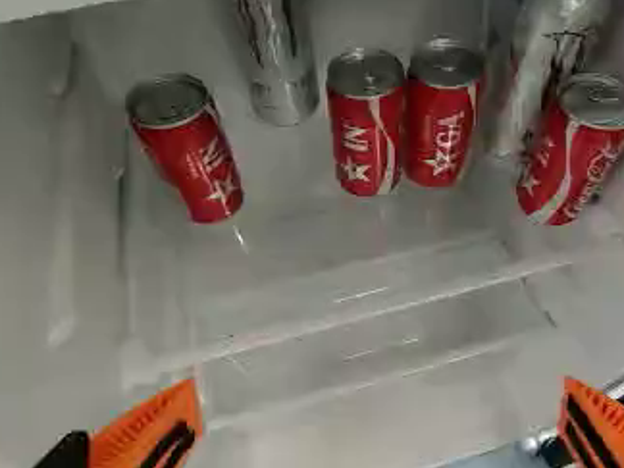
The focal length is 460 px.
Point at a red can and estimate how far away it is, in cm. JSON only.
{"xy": [174, 118], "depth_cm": 30.3}
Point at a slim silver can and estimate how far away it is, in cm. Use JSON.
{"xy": [272, 29], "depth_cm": 35.8}
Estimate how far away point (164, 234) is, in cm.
38.9
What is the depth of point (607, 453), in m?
0.144
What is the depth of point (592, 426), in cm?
15.4
